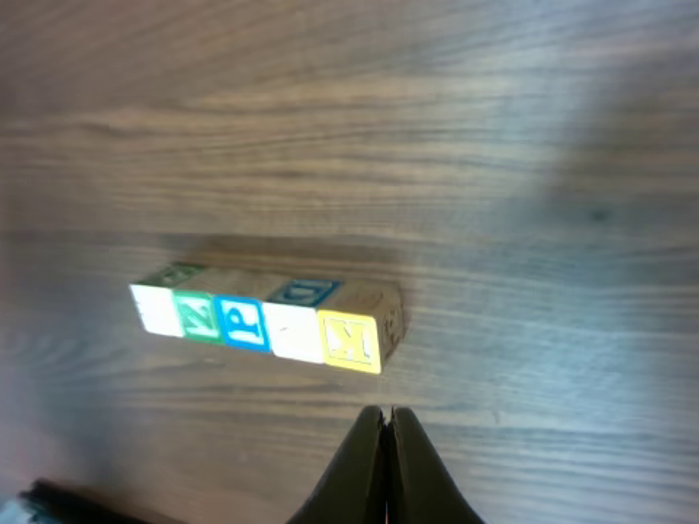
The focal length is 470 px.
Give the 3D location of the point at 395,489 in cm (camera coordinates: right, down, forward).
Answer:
(0.7, 3.4, 7.0)

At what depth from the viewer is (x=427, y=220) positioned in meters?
0.211

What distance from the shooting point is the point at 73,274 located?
14.34 inches

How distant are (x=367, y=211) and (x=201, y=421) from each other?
0.233 meters

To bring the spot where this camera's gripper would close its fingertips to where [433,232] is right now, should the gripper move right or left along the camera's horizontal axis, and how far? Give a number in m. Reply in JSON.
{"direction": "right", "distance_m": 0.031}

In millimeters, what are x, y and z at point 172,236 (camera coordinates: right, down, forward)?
(-107, -16, 296)

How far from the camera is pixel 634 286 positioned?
179 millimetres

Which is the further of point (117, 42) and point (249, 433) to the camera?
point (249, 433)

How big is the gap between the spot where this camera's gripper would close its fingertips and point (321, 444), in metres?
0.232

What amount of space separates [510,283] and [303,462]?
0.204 meters

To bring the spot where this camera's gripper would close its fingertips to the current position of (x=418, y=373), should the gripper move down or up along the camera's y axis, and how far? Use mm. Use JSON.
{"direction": "down", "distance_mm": 24}

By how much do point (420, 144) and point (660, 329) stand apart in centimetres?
12.4

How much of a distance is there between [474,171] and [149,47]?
0.178 metres

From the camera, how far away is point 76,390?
1.442ft

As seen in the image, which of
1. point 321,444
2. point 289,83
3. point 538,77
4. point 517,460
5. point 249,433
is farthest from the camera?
point 249,433

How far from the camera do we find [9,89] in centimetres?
31.3

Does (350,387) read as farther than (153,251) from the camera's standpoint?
No

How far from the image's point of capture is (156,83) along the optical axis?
0.832 feet

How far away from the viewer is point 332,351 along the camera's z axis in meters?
0.227

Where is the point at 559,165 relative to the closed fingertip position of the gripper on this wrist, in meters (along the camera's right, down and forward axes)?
(0.074, -0.072, 0.080)

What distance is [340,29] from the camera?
0.196 m

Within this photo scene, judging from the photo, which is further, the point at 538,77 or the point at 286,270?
the point at 286,270

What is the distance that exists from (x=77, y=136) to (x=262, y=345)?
0.587ft

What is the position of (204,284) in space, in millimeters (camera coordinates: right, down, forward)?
(-78, 12, 264)

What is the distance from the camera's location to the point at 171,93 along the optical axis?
0.828 ft

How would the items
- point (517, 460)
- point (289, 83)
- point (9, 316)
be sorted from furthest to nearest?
point (9, 316) → point (517, 460) → point (289, 83)

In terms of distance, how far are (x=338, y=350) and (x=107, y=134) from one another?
191 millimetres
